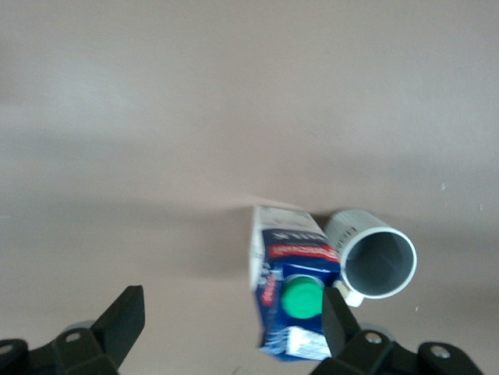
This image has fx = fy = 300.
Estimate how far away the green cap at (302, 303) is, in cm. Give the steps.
Real size ≈ 3.2 cm
Opposite edges: (302, 276), (302, 318)
Size in the image = 318 - 276 = 42 px
Distance = focal length · real size / size in the image = 300 · 3.2 / 42 = 22.9 cm
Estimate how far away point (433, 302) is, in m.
0.443
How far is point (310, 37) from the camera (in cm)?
37.1
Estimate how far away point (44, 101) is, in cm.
38.4
